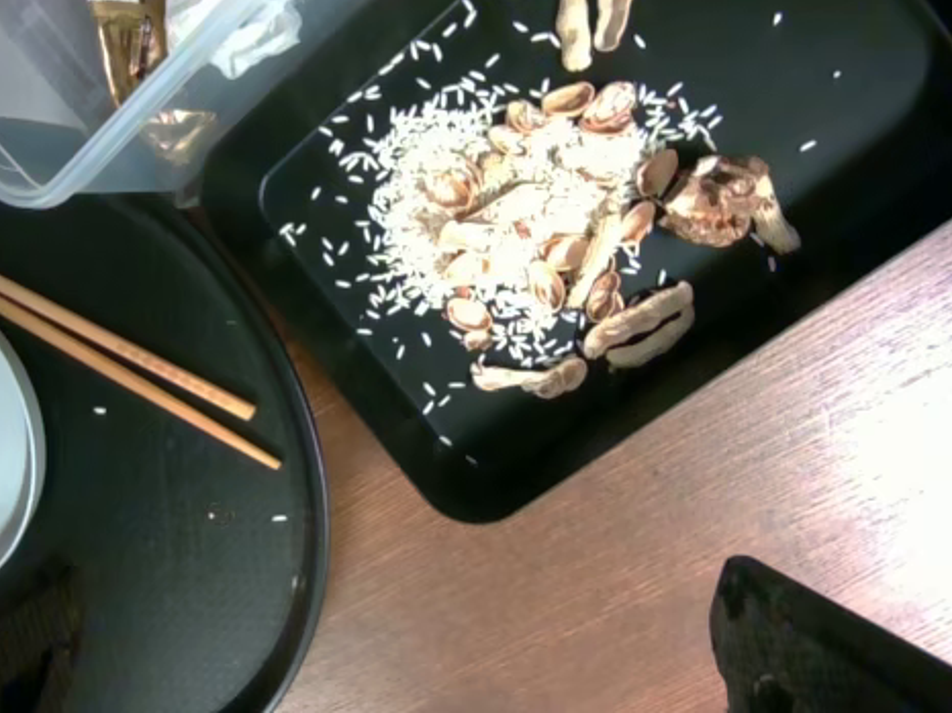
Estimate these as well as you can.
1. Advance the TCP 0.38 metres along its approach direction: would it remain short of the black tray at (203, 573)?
no
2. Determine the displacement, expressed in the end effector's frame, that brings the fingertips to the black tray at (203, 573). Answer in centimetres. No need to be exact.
Move the gripper 10 centimetres left, 18 centimetres down and 19 centimetres forward.
